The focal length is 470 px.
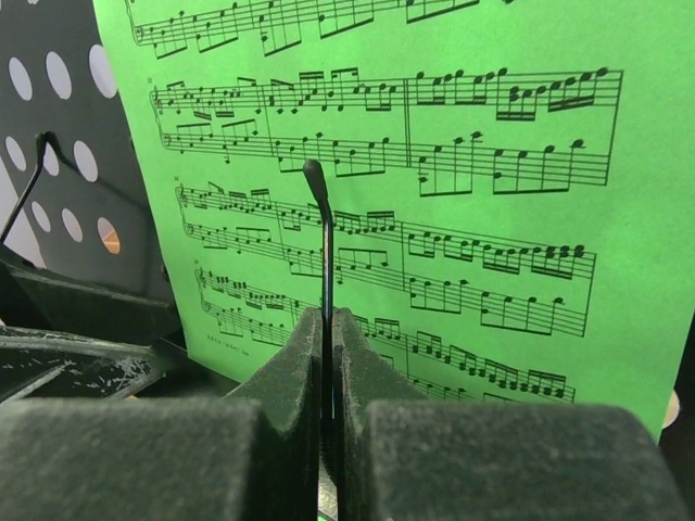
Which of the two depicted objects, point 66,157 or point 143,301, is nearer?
point 143,301

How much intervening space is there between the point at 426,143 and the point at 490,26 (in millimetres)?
33

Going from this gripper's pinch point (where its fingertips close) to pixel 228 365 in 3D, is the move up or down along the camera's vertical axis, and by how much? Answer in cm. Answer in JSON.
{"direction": "down", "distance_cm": 3.5}

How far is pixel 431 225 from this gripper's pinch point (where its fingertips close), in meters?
0.043

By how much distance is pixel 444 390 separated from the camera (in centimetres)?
16.4

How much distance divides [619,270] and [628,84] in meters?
0.044

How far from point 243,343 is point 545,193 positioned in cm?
15.2

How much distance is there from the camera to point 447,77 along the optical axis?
0.124m

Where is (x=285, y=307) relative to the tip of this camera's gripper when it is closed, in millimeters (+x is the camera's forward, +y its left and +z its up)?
(47, 20, -2)

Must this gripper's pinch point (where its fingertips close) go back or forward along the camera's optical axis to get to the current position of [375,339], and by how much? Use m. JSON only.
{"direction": "forward", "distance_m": 0.024}

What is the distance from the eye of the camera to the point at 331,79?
144 mm

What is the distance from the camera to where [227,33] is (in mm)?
160

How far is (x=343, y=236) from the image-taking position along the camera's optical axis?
16.4 centimetres

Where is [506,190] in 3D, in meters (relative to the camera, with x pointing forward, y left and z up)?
(0.126, -0.042, 0.018)

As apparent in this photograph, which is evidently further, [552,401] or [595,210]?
[552,401]

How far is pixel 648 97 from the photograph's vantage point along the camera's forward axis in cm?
10.1

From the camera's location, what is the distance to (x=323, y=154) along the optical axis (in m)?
0.156

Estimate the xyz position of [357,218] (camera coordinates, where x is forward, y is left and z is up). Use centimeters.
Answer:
(15.8, -0.3, 1.4)

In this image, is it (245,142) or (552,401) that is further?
(245,142)

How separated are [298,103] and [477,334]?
9.4 centimetres

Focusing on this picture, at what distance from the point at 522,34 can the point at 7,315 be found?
254mm

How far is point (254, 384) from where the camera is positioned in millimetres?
86

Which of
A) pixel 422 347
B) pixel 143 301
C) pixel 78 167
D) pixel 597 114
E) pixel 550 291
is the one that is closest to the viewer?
pixel 597 114

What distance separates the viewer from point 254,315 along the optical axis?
209 millimetres

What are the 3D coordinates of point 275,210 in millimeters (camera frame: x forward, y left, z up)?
(179, 27, 19)

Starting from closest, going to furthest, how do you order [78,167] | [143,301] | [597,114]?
[597,114] < [143,301] < [78,167]
